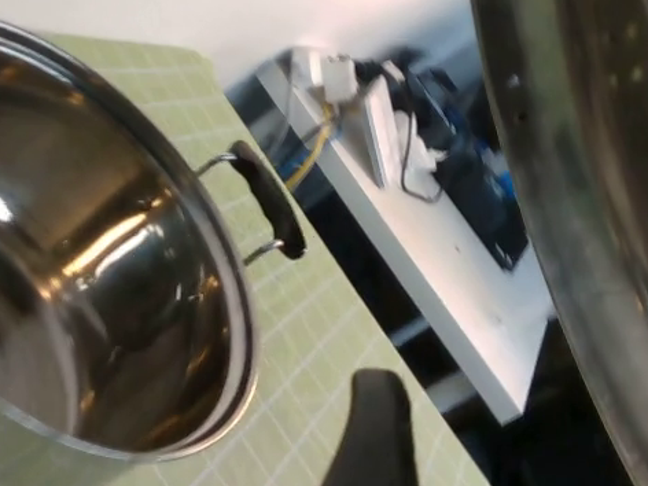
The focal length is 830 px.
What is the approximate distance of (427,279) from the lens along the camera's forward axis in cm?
107.5

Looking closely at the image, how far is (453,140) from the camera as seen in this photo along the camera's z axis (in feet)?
4.615

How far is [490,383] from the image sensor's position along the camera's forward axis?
1.063 meters

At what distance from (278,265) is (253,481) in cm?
24.5

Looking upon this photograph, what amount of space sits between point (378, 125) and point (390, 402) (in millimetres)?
1077

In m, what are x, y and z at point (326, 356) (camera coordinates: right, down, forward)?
(0.002, 0.096, 0.708)

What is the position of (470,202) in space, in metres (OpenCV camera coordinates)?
(0.250, -0.070, 1.440)

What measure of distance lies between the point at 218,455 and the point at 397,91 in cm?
90.3

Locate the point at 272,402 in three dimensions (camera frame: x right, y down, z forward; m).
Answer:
(-0.037, 0.116, 0.602)

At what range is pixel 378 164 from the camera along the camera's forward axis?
1.150 meters

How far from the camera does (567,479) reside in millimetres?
1478

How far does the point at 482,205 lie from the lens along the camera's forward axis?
1.436m

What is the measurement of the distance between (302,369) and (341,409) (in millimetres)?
46

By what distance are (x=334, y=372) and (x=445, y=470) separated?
13.0 centimetres

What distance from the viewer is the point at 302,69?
1.096 meters

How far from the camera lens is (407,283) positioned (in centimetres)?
108.1

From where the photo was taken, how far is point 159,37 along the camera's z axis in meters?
0.746

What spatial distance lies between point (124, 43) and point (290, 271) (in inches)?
9.90
